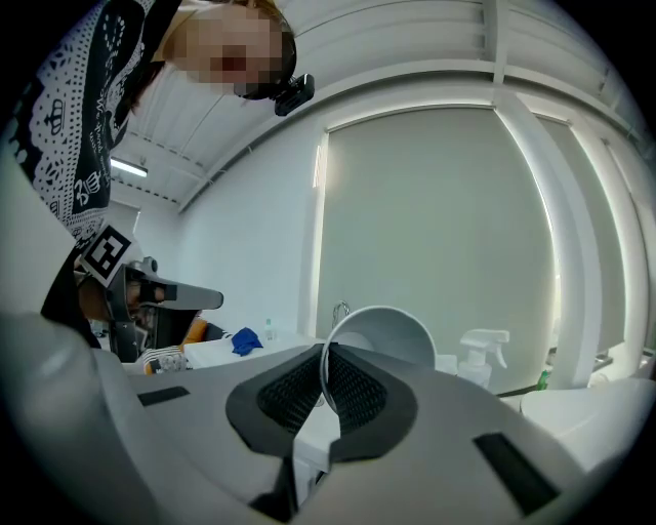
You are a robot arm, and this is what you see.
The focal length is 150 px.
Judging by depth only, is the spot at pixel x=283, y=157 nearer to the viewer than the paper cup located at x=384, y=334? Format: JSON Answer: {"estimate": false}
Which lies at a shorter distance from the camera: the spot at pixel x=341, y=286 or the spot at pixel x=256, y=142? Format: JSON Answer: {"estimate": "spot at pixel x=341, y=286"}
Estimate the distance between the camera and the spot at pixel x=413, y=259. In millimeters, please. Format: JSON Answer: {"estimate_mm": 767}
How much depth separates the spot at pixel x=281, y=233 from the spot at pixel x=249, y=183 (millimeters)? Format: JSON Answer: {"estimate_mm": 366}
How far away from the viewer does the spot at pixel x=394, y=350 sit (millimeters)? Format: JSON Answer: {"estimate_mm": 115}
